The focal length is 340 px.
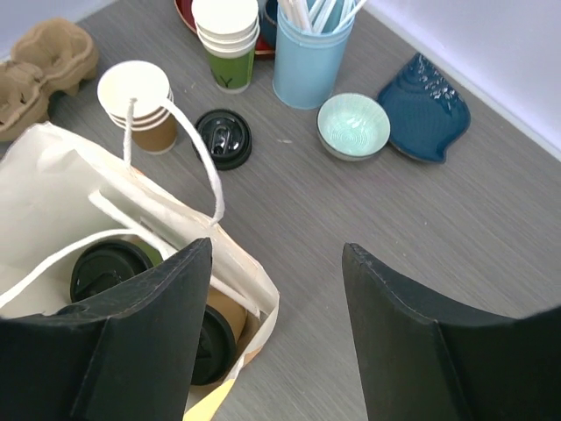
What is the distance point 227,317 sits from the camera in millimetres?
361

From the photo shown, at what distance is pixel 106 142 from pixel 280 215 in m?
0.295

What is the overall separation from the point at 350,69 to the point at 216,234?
1.617ft

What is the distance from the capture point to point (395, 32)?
0.655 m

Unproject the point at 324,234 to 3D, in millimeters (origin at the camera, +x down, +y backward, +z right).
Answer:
(36, -509, 63)

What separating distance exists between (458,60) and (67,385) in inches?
29.78

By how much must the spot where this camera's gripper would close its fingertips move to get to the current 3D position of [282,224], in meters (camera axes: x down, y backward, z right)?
(0.003, -0.361, 0.004)

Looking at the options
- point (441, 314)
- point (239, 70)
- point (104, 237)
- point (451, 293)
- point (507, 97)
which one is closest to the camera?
point (441, 314)

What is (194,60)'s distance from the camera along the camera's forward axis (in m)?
0.599

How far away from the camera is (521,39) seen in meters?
0.543

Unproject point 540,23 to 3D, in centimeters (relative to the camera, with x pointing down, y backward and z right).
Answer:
(-28.1, -51.2, 38.9)

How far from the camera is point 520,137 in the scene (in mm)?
594

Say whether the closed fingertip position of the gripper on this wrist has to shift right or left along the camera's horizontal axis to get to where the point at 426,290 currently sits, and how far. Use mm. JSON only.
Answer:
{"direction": "right", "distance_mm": 42}

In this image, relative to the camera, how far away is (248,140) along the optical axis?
0.516m

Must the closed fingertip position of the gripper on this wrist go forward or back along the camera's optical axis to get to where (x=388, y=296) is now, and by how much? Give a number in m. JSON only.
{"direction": "back", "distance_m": 0.062}

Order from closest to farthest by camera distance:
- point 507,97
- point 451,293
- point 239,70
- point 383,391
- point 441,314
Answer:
point 441,314 < point 383,391 < point 451,293 < point 239,70 < point 507,97

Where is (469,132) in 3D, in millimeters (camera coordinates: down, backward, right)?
(-133, -589, 325)

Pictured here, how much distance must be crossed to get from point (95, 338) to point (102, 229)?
356 millimetres

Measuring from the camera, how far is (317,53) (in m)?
0.464

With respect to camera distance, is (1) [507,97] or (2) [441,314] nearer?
(2) [441,314]

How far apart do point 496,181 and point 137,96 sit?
56.0 centimetres

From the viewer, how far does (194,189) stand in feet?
1.700

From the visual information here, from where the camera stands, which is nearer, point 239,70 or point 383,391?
point 383,391

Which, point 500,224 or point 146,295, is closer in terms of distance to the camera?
point 146,295

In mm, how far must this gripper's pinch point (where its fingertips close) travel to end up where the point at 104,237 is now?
273

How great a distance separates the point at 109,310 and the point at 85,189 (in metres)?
0.286

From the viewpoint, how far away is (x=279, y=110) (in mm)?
577
